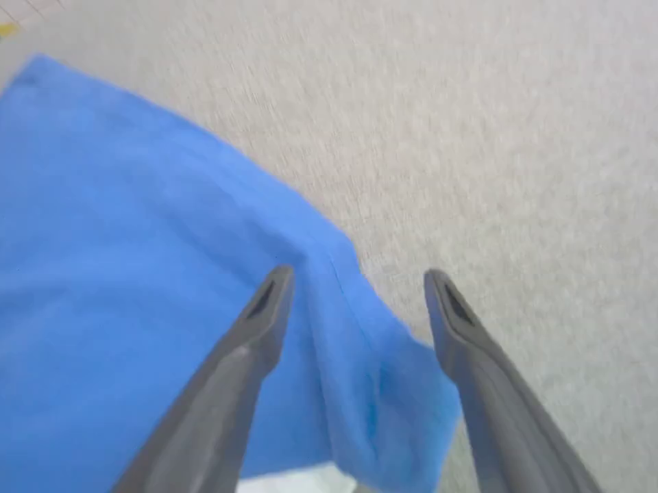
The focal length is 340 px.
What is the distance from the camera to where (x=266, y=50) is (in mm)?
195

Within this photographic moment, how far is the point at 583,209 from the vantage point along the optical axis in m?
0.14

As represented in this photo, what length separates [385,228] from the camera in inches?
5.90

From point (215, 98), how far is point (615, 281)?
8.34 inches

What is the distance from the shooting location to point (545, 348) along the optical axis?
129 mm

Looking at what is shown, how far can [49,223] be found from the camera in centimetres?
18.0

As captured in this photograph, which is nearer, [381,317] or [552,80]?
[381,317]

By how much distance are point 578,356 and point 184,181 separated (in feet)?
0.62

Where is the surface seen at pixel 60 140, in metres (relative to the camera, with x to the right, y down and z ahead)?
(-0.156, -0.062, 0.199)

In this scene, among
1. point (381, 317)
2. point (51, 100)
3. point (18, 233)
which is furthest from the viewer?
point (51, 100)

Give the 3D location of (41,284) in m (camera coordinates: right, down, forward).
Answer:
(-0.139, 0.018, 0.166)

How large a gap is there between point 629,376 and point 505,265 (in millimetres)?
62

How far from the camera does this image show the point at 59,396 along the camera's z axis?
15.0 cm

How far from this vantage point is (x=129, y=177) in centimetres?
17.9

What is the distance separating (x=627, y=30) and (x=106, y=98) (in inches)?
11.60

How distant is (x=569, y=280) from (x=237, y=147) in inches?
6.47

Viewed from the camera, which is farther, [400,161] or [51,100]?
[51,100]

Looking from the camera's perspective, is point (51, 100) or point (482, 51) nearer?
point (482, 51)

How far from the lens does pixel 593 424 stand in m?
0.12

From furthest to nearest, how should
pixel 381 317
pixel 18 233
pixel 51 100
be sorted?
pixel 51 100 > pixel 18 233 > pixel 381 317

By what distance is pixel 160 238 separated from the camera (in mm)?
166

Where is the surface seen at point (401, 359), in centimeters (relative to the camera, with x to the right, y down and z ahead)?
(2.8, 4.4, 13.0)

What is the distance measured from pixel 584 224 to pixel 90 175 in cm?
24.5
